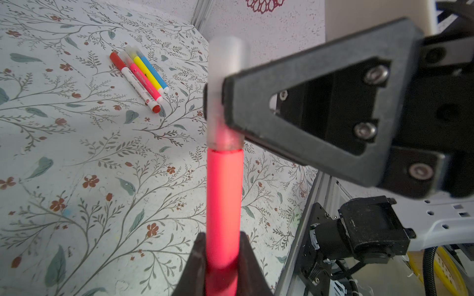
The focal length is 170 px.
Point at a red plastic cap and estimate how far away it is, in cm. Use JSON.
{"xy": [116, 59], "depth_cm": 33.0}
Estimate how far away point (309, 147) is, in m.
0.066
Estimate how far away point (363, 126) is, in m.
0.074
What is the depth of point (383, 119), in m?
0.072
